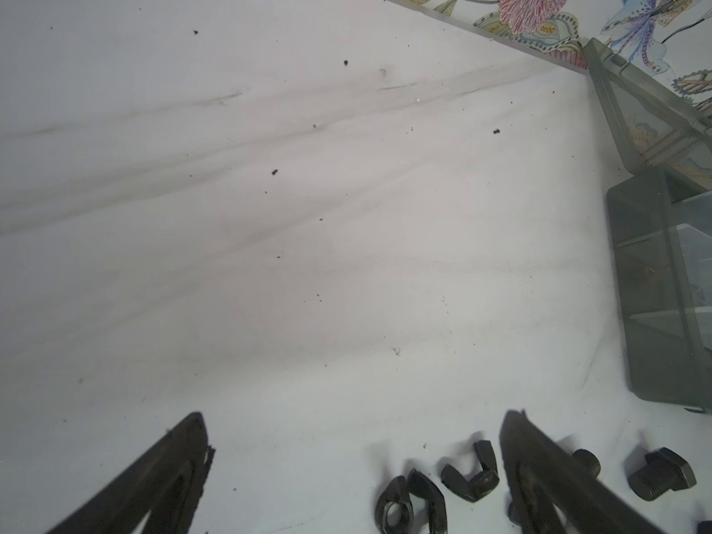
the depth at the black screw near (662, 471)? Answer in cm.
~22.0 centimetres
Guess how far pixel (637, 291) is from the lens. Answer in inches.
~10.3 inches
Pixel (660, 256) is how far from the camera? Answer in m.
~0.250 metres
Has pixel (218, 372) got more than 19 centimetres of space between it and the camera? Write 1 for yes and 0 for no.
0
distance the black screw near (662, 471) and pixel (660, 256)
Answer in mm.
~153 millimetres
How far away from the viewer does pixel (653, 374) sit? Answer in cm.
~23.8 centimetres
